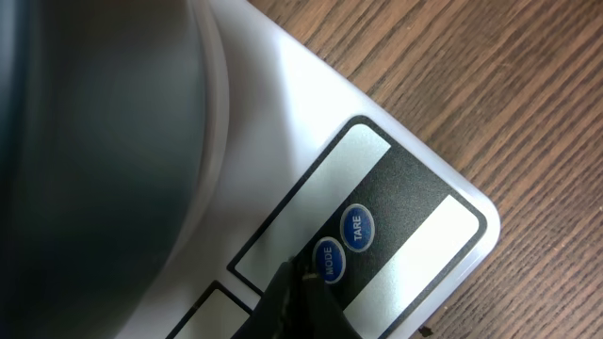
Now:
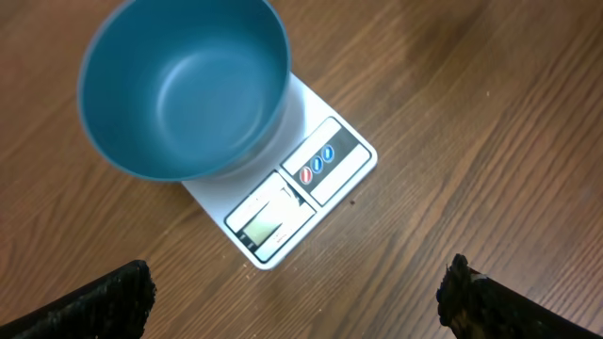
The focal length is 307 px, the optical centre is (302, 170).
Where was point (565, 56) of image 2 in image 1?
out of view
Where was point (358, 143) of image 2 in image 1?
[444, 192]
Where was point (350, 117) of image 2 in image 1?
[407, 101]
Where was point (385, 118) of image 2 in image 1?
[505, 96]
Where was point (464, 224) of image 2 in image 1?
out of view
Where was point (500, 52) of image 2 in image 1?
out of view
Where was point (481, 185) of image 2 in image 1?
out of view
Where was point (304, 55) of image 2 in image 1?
out of view
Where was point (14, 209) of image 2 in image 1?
out of view
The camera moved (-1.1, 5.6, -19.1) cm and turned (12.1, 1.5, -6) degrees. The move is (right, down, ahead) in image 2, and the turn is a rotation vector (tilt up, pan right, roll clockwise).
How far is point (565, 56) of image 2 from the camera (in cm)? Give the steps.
Match in image 1: out of view, so can't triangulate
Depth ~ 29.3 cm
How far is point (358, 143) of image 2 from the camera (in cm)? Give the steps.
Match in image 1: (444, 192)
Lens distortion: small
Corrected for the turn = (444, 192) rotated by (-12.1, -1.5, 6) degrees = (434, 274)
Disparity in y = 274 - 143 = 131 px
Pixels from centre = 274 - 170 = 104 px
Depth = (focal length * move down - pixels from centre * move ahead) / disparity = (307 * 5.6 - 104 * (-19.1)) / 131 = (1719.2 - (-1986.4)) / 131 = 3705.6 / 131 = 28.3 cm
